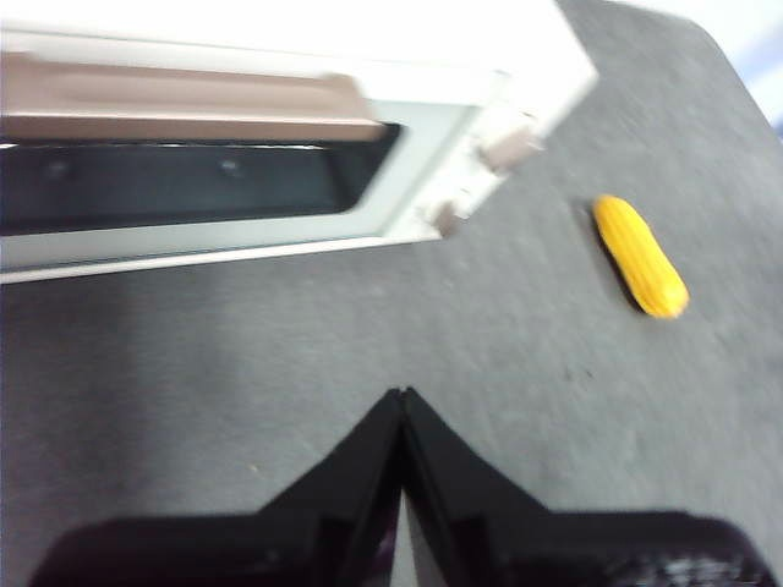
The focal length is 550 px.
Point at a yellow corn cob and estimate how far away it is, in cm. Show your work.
Pixel: (658, 290)
Edge pixels: (600, 197), (675, 316)
Apparent span = √((675 − 600)² + (316 − 197)²) = 141 px
Physical span ≈ 14.1 cm
Depth = focal length × physical span / apparent span = 550 × 14.1 / 141 = 55.0 cm
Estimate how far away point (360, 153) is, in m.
0.307
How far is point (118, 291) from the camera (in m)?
0.345
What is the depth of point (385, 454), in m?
0.097
